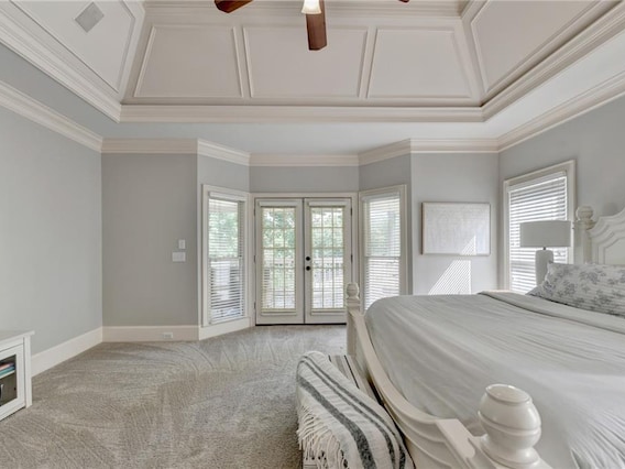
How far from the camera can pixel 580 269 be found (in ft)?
6.93

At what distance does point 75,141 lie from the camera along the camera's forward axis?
11.5ft

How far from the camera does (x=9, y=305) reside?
8.82 ft

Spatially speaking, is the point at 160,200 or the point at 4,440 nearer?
the point at 4,440

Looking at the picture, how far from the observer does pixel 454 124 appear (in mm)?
3445

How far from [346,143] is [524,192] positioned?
85.5 inches

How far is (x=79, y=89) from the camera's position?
276cm

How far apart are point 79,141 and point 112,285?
1.76 metres

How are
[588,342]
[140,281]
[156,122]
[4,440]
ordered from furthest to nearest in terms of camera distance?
1. [140,281]
2. [156,122]
3. [4,440]
4. [588,342]

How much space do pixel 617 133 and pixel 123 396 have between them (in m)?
4.52

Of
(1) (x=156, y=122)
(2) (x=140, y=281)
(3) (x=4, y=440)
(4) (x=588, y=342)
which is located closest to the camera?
(4) (x=588, y=342)

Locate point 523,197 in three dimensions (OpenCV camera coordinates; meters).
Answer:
(2.43, -0.43, 3.58)

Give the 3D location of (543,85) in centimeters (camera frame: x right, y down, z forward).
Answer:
(195, -126, 261)

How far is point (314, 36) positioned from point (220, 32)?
1.08m

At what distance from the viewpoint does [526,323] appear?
1589 mm

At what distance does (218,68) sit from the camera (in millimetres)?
3020

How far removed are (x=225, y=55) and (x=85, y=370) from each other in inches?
130

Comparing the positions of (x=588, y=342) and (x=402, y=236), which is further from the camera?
(x=402, y=236)

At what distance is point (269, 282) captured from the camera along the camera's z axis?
15.1ft

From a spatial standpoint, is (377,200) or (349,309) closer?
(349,309)

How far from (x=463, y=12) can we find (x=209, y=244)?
12.1 ft

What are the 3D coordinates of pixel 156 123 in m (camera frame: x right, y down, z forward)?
(-1.69, -1.20, 3.37)

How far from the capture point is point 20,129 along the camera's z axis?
2812 millimetres
